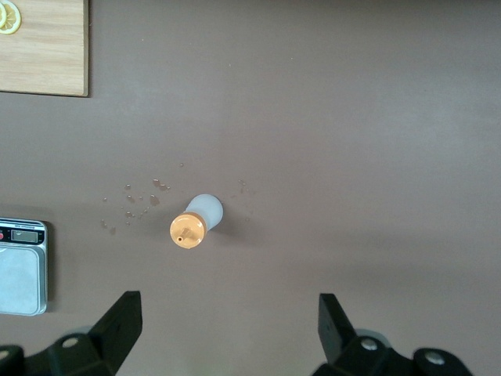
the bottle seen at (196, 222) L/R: left
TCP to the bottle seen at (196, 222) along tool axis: 29.3 centimeters
